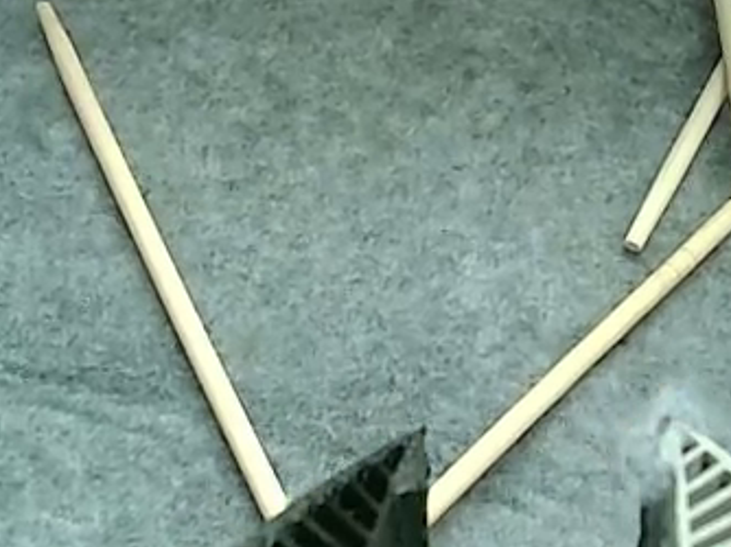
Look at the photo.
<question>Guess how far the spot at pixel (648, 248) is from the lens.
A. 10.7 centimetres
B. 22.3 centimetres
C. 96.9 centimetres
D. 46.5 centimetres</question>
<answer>B</answer>
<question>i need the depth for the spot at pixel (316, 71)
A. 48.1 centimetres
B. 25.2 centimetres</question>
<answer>B</answer>
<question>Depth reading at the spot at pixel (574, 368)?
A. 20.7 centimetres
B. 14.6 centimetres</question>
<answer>A</answer>
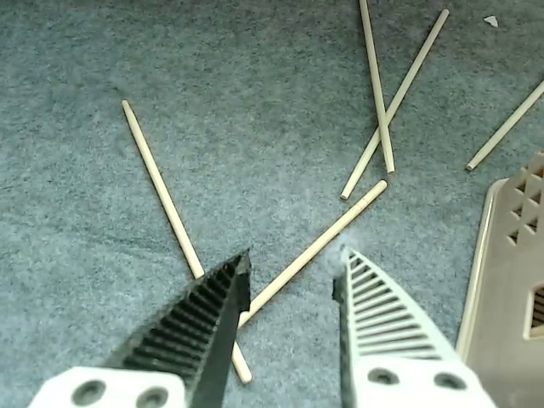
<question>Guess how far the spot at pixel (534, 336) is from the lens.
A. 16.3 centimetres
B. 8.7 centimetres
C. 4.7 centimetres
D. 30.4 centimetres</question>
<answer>A</answer>
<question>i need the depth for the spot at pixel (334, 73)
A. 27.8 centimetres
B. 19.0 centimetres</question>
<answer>A</answer>
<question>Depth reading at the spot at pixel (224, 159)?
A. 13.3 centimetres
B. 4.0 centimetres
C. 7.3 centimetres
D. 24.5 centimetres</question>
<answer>D</answer>
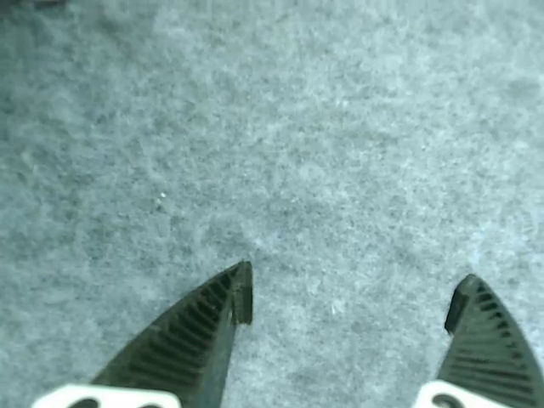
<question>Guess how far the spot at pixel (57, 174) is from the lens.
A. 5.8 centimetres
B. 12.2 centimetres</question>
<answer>B</answer>
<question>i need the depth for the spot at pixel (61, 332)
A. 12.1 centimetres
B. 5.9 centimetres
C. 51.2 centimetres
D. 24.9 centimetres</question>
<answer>A</answer>
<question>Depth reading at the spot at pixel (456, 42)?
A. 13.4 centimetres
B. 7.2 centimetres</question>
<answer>A</answer>
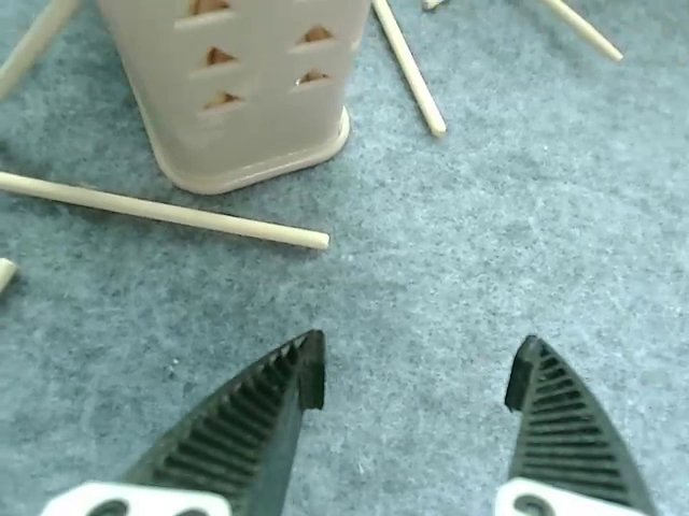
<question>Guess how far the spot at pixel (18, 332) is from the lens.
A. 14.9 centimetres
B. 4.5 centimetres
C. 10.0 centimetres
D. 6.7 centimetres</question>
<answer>A</answer>
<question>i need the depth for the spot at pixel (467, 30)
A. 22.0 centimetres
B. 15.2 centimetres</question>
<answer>A</answer>
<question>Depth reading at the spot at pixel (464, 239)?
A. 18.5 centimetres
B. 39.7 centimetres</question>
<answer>A</answer>
